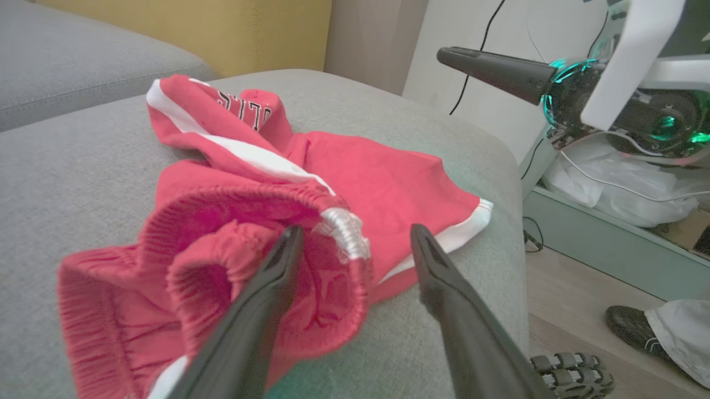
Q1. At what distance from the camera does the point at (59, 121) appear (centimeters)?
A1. 23.7 cm

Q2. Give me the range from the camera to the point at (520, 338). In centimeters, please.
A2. 18.0 cm

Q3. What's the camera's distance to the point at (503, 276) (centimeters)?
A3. 21.8 cm

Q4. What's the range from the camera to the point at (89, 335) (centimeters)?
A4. 9.6 cm

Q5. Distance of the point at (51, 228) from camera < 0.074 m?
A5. no

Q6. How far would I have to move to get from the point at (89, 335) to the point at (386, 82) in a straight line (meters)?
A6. 0.893 m

